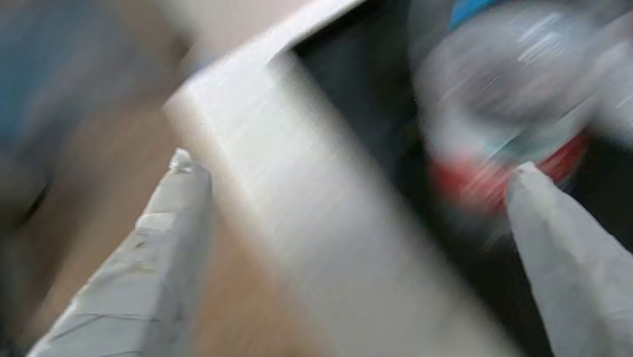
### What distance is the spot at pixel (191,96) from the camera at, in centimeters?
39.9 centimetres

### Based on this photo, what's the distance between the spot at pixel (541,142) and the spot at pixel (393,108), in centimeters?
14.0 centimetres

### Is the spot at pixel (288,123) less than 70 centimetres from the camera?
yes

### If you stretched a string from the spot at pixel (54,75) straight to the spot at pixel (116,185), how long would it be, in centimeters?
74.2 centimetres

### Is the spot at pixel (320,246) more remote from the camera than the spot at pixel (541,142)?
yes

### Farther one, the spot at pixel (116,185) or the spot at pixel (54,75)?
the spot at pixel (54,75)

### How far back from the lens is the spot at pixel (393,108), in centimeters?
33.9 centimetres

